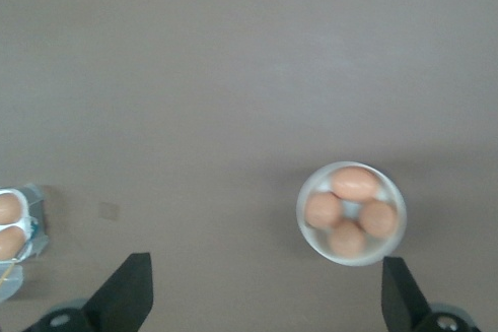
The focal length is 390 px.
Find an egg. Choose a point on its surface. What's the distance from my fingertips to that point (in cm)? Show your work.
Where the fingertips would meet: pixel (270, 264), depth: about 16.4 cm
Egg: pixel (2, 210), depth: about 51.4 cm
Forward = object depth - fingertip depth = 51.4 - 16.4 = 35.0 cm
Right of the fingertips: about -37.8 cm
Down from the fingertips: about 5.8 cm
Straight-line distance = sqrt(forward^2 + right^2 + down^2) = sqrt(35.0^2 + (-37.8)^2 + 5.8^2) = 51.8 cm
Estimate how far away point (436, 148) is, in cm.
48.1
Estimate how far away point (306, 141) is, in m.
0.50
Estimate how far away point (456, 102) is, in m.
0.48
